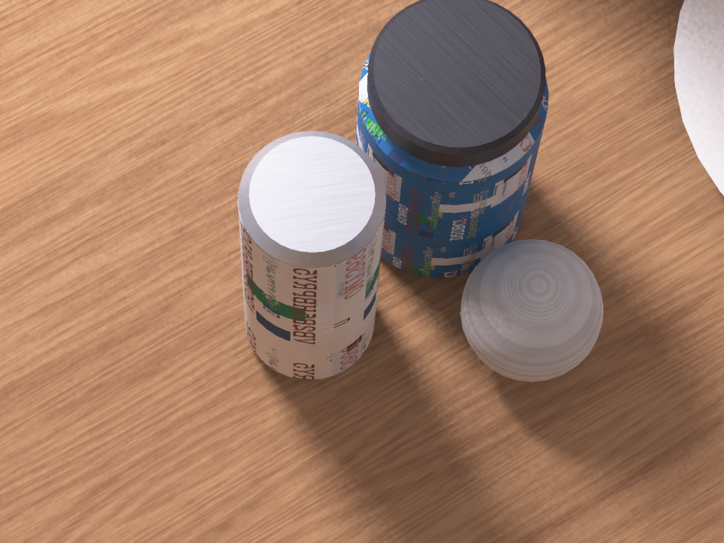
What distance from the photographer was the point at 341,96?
0.990 meters

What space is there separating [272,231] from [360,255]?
0.107 ft

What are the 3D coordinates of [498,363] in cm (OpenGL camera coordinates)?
(5.4, -3.6, -91.4)

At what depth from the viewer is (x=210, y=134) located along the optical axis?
3.223 feet

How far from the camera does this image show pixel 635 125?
3.246 ft

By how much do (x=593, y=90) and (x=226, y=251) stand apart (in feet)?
0.567

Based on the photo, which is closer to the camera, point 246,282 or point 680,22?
point 246,282

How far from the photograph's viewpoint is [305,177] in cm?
83.0

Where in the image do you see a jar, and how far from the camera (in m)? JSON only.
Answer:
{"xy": [452, 130], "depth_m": 0.848}

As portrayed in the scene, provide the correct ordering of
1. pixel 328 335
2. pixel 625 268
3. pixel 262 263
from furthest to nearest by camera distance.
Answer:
pixel 625 268 > pixel 328 335 > pixel 262 263

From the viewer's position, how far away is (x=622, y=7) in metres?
1.010

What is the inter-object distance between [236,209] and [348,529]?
145 mm

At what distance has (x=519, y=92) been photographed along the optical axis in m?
0.854

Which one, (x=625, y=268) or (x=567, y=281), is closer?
(x=567, y=281)

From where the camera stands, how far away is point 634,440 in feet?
3.079

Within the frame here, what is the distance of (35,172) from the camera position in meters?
0.974

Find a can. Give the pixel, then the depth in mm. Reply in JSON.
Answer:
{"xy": [311, 253], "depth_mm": 820}

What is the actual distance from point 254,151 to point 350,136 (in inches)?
1.61

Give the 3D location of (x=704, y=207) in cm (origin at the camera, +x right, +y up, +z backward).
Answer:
(14.4, 2.7, -97.6)
